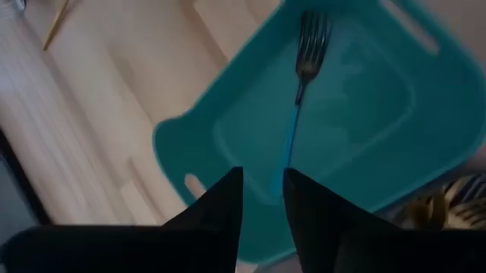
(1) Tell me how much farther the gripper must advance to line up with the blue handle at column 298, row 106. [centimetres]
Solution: Approximately 13.1cm
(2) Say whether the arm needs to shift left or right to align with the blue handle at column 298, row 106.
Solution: Right
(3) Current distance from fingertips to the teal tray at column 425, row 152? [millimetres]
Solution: Approximately 152mm
